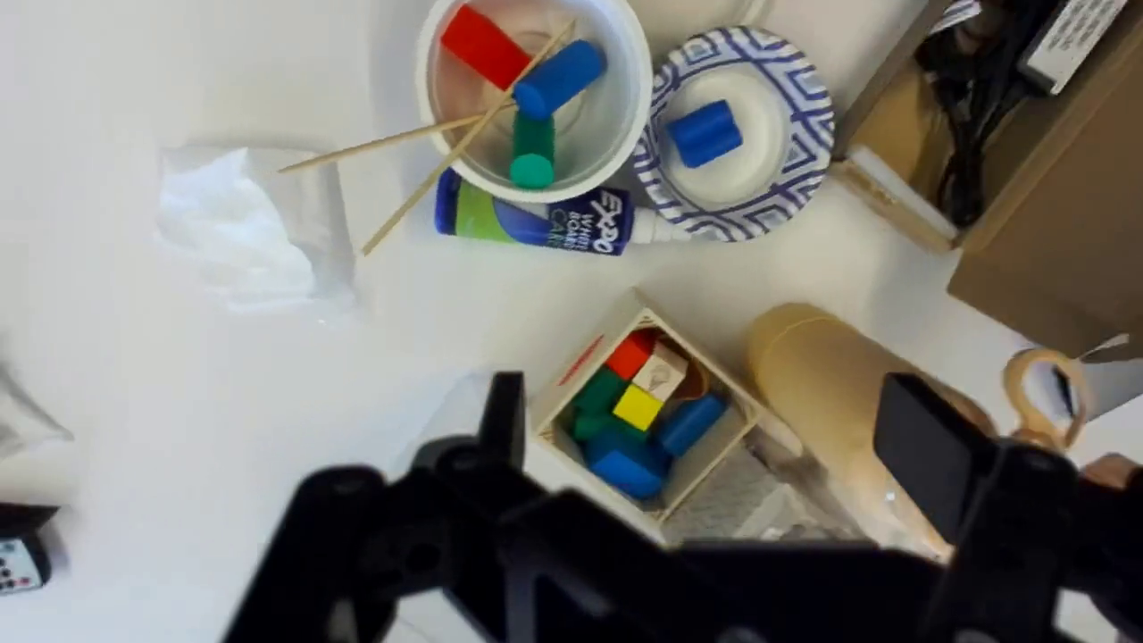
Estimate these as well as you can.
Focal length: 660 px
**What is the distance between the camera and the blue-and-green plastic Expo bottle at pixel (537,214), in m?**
0.475 metres.

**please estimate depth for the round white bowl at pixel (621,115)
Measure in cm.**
46.5 centimetres.

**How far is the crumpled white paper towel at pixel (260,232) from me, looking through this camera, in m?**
0.494 metres.

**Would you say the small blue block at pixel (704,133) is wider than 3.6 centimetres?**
Yes.

